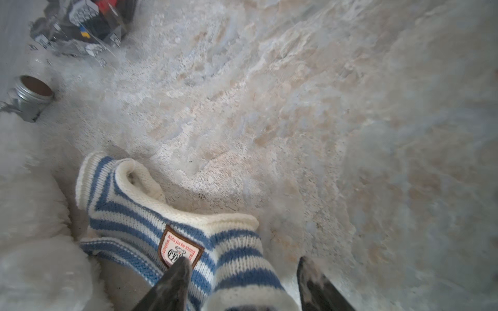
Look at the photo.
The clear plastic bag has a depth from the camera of 5.6 inches.
